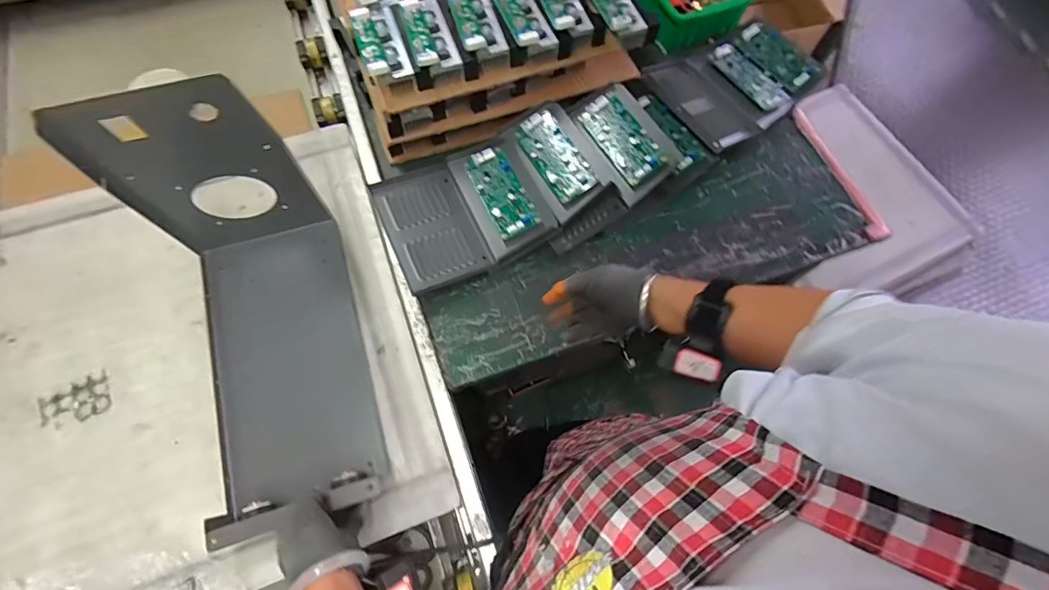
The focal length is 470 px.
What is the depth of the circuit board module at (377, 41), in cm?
60.0
